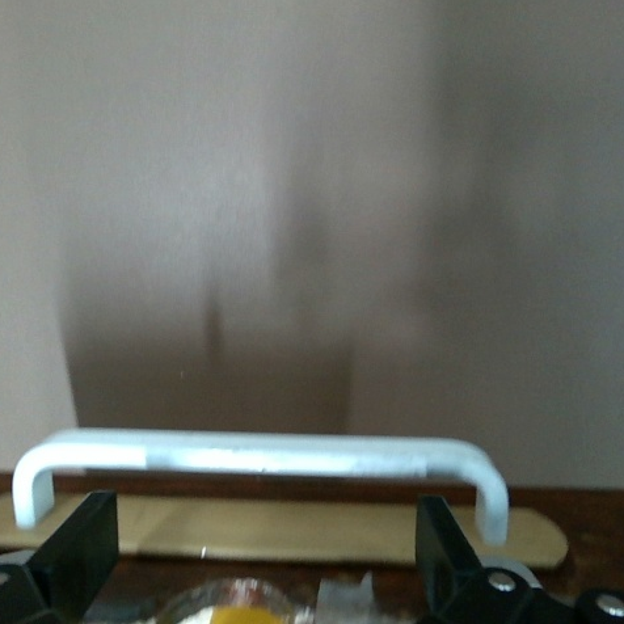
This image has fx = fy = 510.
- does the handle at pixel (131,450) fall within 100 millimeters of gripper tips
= Yes
